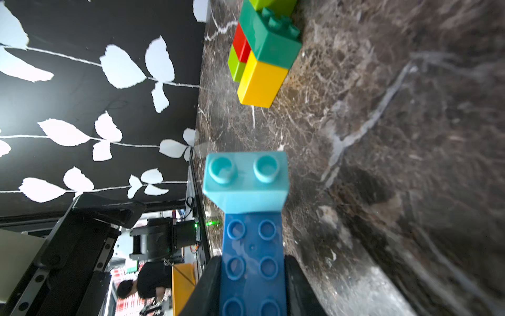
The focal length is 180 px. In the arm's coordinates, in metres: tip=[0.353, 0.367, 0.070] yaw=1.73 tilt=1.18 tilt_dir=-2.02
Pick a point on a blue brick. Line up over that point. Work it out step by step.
Blue brick: at (253, 282)
Spot straight below the gripper: (322, 247)
Error right in the picture: about 0.014 m (measured parallel to the ground, though from here the point appears left of the landing spot)
Error up in the picture: about -0.001 m
Picture right, in the arm's axes = (cos(yaw), sin(yaw)) = (cos(1.73), sin(1.73)) = (-0.159, 0.987)
Picture up, in the arm's axes = (-sin(yaw), cos(yaw)) = (-0.987, -0.159)
Move = error right * picture right + error up * picture up = 0.014 * (-0.159, 0.987) + (-0.001) * (-0.987, -0.159) = (-0.001, 0.014) m
Goal = tip + move = (0.353, 0.367) + (-0.001, 0.014) = (0.352, 0.381) m
Distance to move = sqrt((-0.001)^2 + 0.014^2) = 0.014 m
Already lined up (within 0.02 m)? 0.014 < 0.02, so yes
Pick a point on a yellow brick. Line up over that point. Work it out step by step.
Yellow brick: at (263, 77)
Spot straight below the gripper: (322, 247)
Error right in the picture: about -0.031 m
Error up in the picture: about 0.120 m
Picture right, in the arm's axes = (cos(yaw), sin(yaw)) = (cos(1.73), sin(1.73)) = (-0.159, 0.987)
Picture up, in the arm's axes = (-sin(yaw), cos(yaw)) = (-0.987, -0.159)
Move = error right * picture right + error up * picture up = -0.031 * (-0.159, 0.987) + 0.120 * (-0.987, -0.159) = (-0.114, -0.050) m
Goal = tip + move = (0.353, 0.367) + (-0.114, -0.050) = (0.239, 0.317) m
Distance to move = sqrt((-0.114)^2 + (-0.050)^2) = 0.124 m
Already lined up (within 0.02 m)? 0.124 >= 0.02, so no
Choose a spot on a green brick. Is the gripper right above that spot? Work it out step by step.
Green brick: at (271, 33)
Spot straight below the gripper: (322, 247)
Error right in the picture: about -0.007 m
Error up in the picture: about 0.135 m
Picture right, in the arm's axes = (cos(yaw), sin(yaw)) = (cos(1.73), sin(1.73)) = (-0.159, 0.987)
Picture up, in the arm's axes = (-sin(yaw), cos(yaw)) = (-0.987, -0.159)
Move = error right * picture right + error up * picture up = -0.007 * (-0.159, 0.987) + 0.135 * (-0.987, -0.159) = (-0.132, -0.028) m
Goal = tip + move = (0.353, 0.367) + (-0.132, -0.028) = (0.221, 0.339) m
Distance to move = sqrt((-0.132)^2 + (-0.028)^2) = 0.135 m
Lined up (within 0.02 m)? 0.135 >= 0.02, so no
